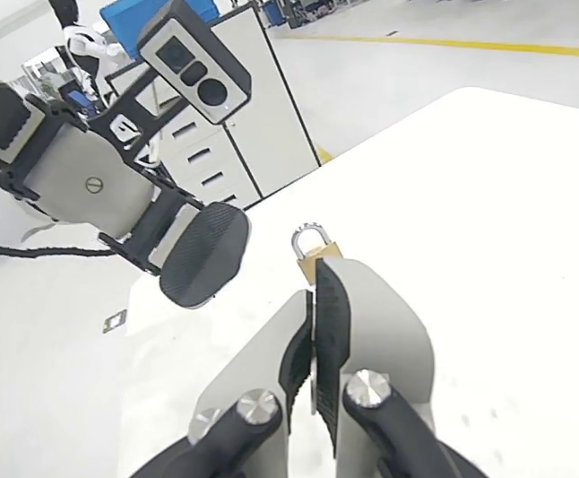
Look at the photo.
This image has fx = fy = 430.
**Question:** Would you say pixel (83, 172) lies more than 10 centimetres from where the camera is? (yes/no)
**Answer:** yes

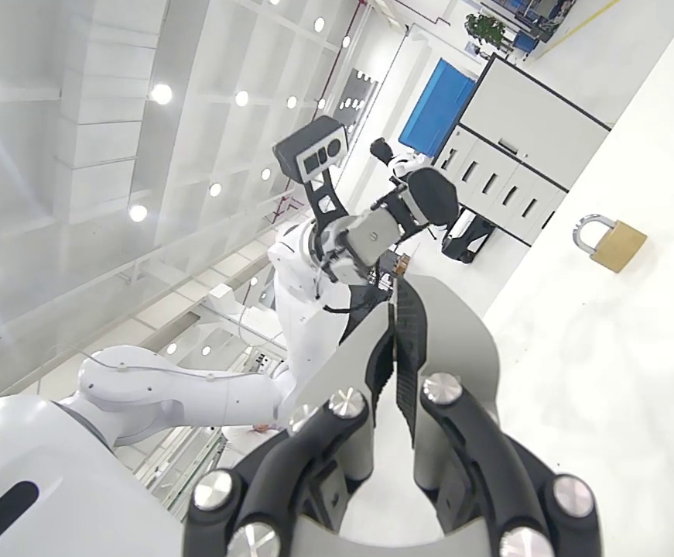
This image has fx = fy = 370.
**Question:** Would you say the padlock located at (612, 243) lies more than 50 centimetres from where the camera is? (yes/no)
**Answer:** no

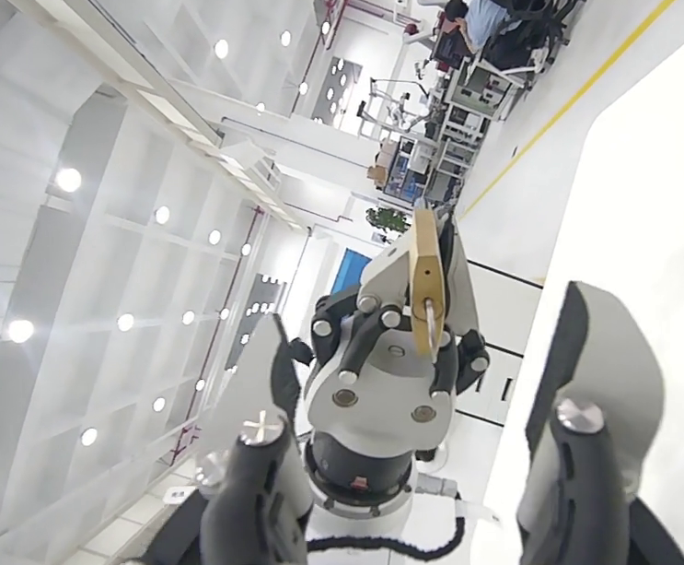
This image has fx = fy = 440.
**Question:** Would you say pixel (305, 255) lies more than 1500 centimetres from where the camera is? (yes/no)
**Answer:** no

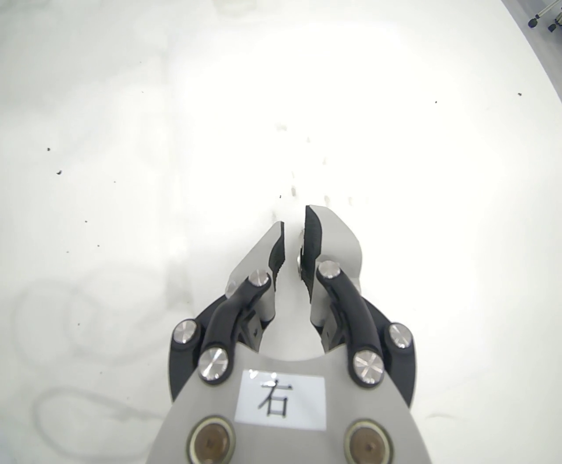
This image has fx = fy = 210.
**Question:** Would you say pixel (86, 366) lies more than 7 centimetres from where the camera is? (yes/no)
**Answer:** yes

